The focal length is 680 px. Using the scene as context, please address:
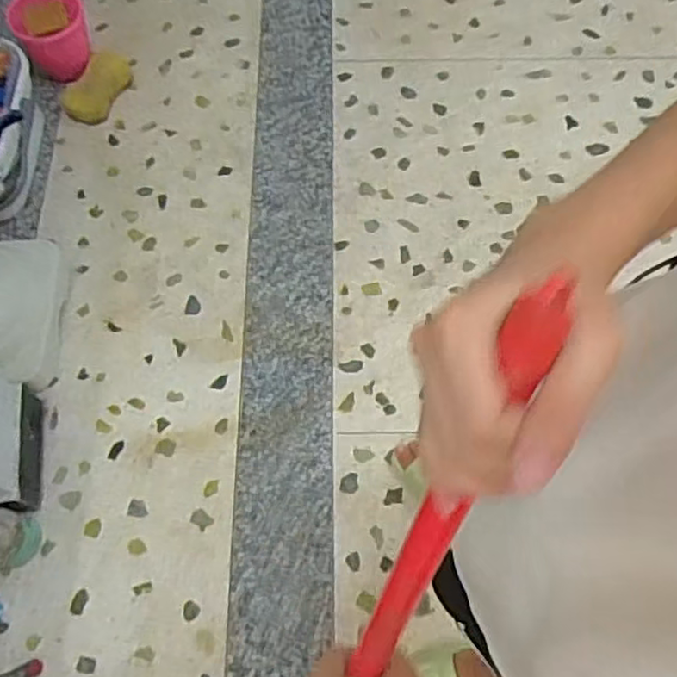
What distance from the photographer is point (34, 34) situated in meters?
1.615

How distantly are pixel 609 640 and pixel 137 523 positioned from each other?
3.755 ft

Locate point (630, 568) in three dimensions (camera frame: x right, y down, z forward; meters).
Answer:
(0.137, 0.108, 0.318)

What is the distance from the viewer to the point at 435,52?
1.884 m

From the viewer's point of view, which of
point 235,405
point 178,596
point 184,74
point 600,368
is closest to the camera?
point 600,368

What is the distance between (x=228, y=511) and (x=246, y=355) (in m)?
0.336

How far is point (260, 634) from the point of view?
1.256 m

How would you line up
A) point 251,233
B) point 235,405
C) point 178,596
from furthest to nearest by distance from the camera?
point 251,233 → point 235,405 → point 178,596

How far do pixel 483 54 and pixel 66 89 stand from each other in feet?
3.649

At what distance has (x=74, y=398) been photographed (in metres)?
1.428

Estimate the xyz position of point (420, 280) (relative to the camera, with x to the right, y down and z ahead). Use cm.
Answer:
(18.6, -13.2, 153.5)

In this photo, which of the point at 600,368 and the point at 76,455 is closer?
the point at 600,368

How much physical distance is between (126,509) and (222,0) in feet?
4.634

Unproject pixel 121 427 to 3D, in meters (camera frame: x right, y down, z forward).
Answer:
(-0.447, 0.184, 1.400)

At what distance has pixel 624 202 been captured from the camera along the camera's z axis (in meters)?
0.306

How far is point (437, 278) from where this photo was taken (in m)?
1.542

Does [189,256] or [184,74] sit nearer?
[189,256]

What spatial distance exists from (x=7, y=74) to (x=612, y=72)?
1542 millimetres

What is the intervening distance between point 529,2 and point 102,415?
1645mm

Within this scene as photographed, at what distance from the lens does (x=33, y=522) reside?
1.299 metres

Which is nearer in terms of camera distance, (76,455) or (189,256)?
(76,455)

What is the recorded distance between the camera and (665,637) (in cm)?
28.4

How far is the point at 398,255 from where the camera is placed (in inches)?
61.53
